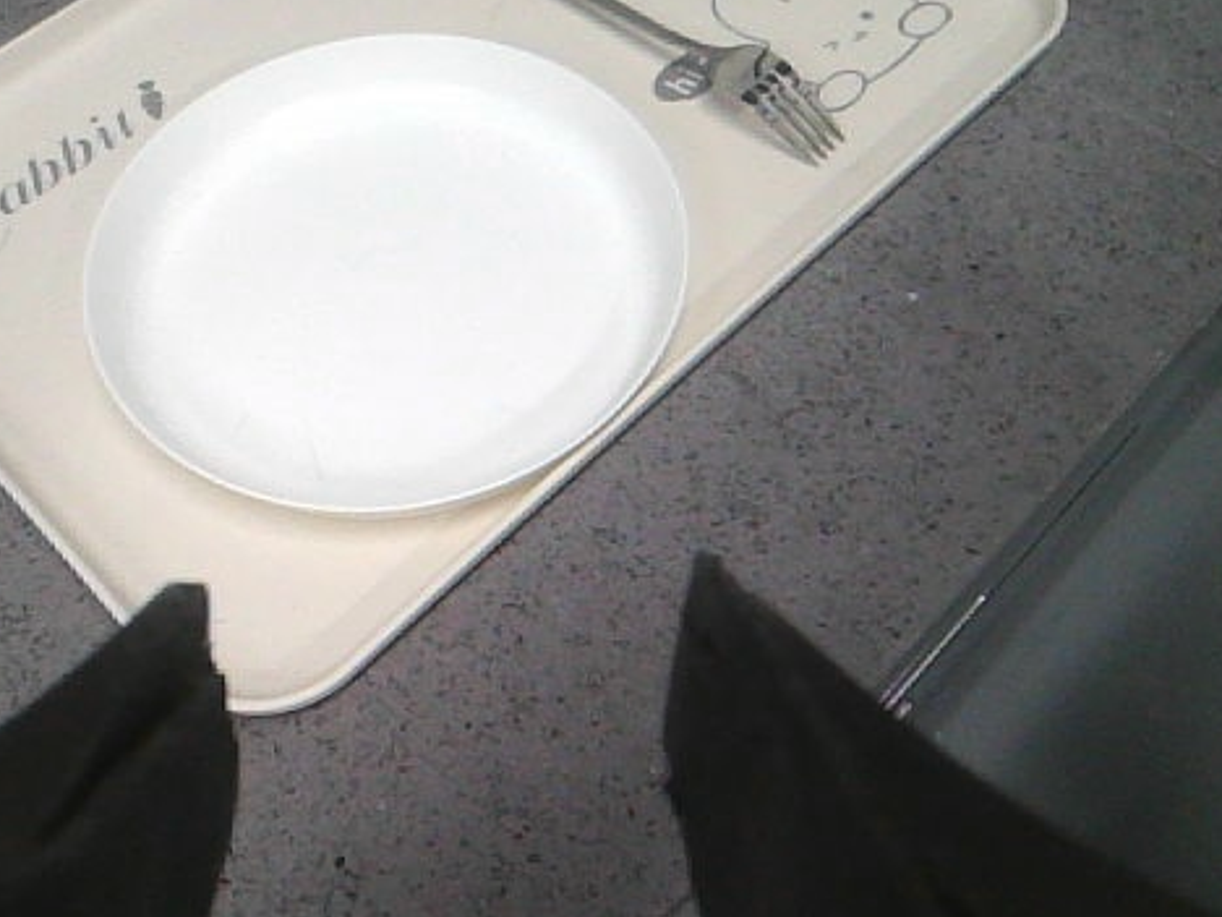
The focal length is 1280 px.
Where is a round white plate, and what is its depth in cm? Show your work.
Position in the image: (387, 270)
Endpoints: (87, 274), (685, 274)
Span in the image = 685 − 87 = 598 px
Actual span ≈ 18.1 cm
Distance from the camera = focal length × actual span ÷ span in the image = 1280 × 18.1 ÷ 598 = 38.7 cm
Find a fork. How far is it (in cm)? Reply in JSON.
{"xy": [748, 74], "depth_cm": 44.1}
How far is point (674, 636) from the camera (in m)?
0.34
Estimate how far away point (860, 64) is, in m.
0.44
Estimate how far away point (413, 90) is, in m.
0.44
